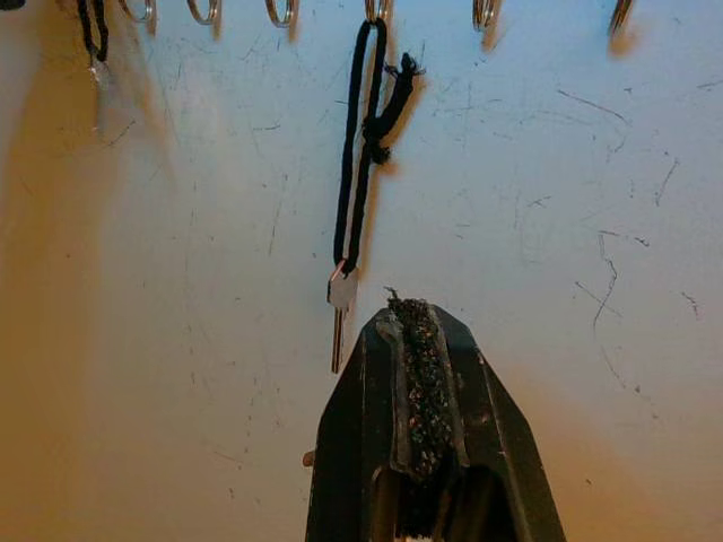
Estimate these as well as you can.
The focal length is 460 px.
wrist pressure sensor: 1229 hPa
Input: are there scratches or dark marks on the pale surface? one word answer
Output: yes
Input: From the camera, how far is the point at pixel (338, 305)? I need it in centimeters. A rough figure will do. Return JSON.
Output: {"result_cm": 18}
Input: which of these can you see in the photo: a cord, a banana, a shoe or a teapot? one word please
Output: cord
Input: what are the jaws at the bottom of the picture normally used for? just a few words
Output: gripping and picking things up
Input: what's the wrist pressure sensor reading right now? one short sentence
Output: the wrist pressure sensor reads 1229 hPa.
